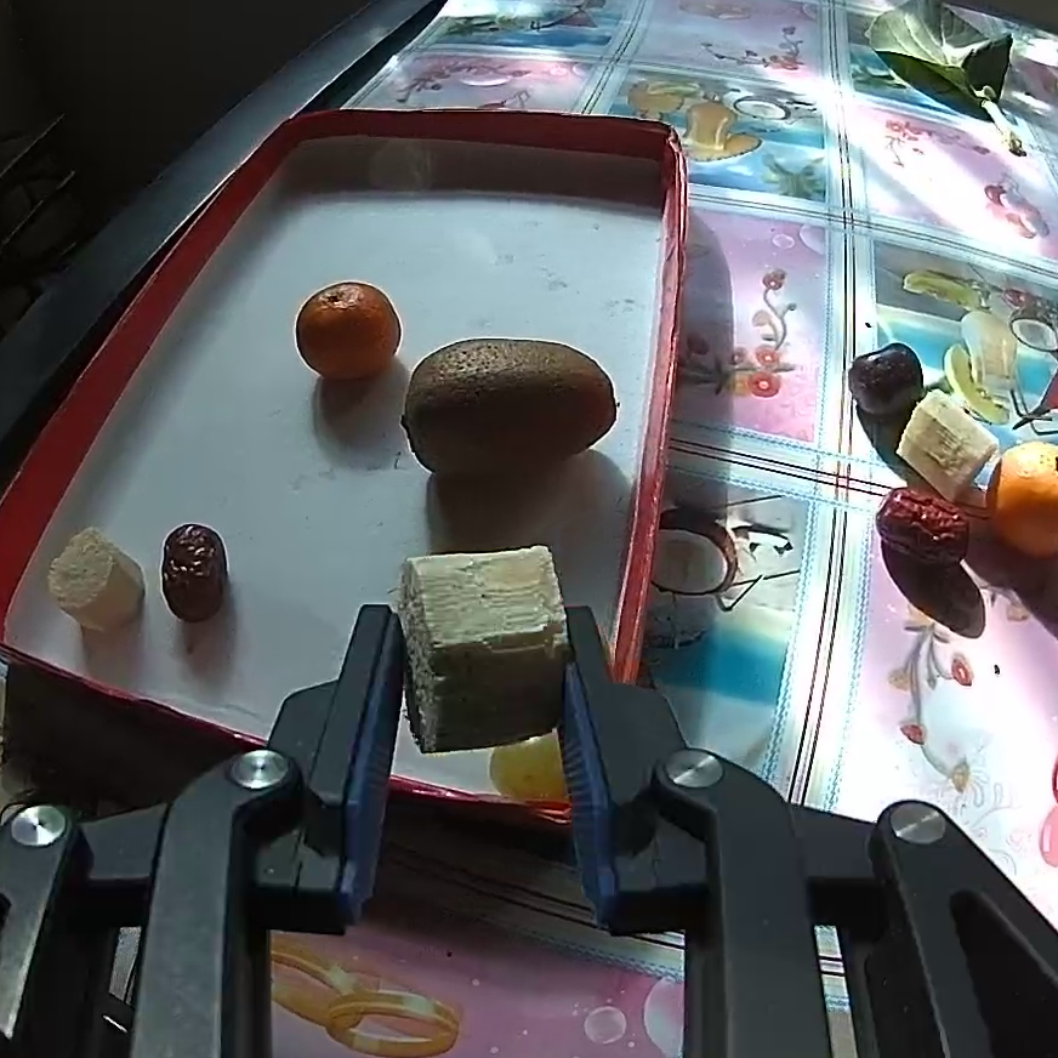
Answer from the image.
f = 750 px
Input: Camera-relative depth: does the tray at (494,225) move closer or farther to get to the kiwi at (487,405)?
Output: Closer
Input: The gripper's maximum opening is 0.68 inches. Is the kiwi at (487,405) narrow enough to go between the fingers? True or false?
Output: False
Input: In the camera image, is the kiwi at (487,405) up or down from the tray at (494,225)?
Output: Down
